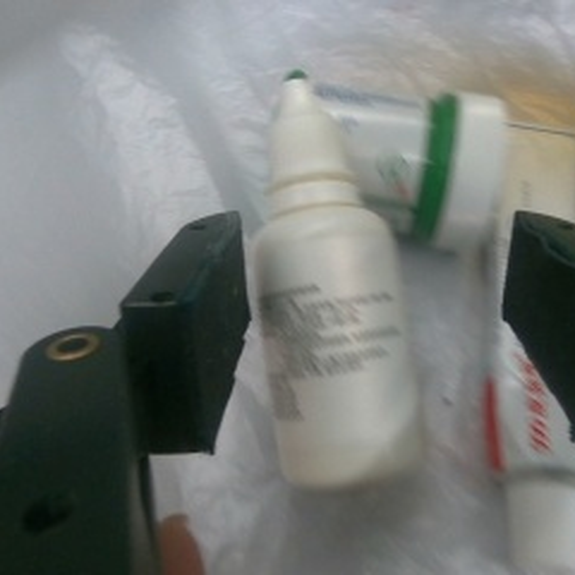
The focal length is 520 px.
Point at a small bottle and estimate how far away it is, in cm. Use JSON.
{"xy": [327, 257], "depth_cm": 10.5}
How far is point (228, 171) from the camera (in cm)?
15.5
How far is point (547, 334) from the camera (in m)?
0.093
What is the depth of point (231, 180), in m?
0.153
